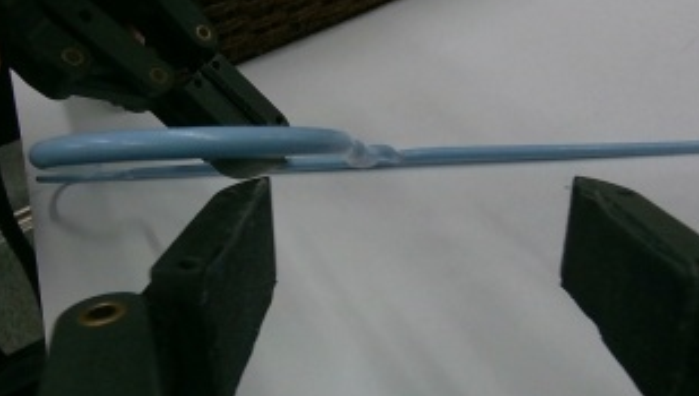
Of the point at (141, 351) and the point at (378, 326), the one with the larger depth is the point at (378, 326).
From the look of it, the point at (62, 265) is 10 in from the camera.
The point at (62, 265) and the point at (118, 256) are 1 in apart.
The point at (516, 73) appears at a camera distance of 11 in.
The point at (272, 44) sits 13 in from the camera.
